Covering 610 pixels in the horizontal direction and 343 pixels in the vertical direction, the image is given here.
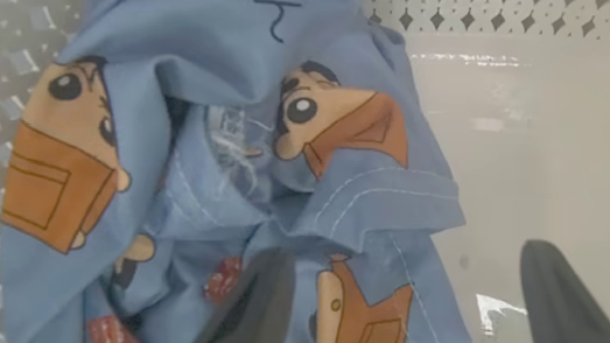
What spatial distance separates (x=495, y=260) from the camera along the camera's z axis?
22.9 centimetres

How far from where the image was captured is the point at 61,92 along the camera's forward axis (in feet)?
0.488

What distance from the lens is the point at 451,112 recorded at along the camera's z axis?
22.9 centimetres

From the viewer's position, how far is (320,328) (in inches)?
6.27

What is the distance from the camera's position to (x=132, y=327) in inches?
6.60

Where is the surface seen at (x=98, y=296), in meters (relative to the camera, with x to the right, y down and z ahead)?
(-0.052, 0.032, 0.162)

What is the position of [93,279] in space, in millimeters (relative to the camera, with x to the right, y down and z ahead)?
(-51, 27, 155)

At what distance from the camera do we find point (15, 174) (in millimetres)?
155

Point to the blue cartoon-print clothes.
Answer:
[225,138]

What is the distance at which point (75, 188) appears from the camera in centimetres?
15.2

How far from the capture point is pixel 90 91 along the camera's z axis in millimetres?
147

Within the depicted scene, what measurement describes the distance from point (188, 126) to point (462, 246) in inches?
5.08
